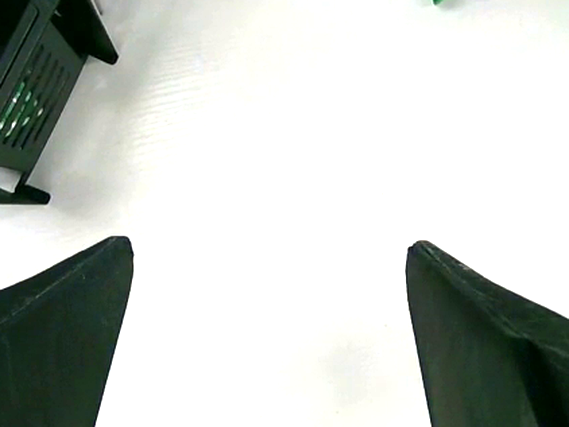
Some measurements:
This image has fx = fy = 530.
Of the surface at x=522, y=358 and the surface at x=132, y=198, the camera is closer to the surface at x=522, y=358.
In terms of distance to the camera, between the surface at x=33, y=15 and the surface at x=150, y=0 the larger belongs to the surface at x=150, y=0.
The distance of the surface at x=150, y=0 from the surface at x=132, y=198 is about 13.2 cm.
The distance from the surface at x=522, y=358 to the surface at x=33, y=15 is 21.7 cm.
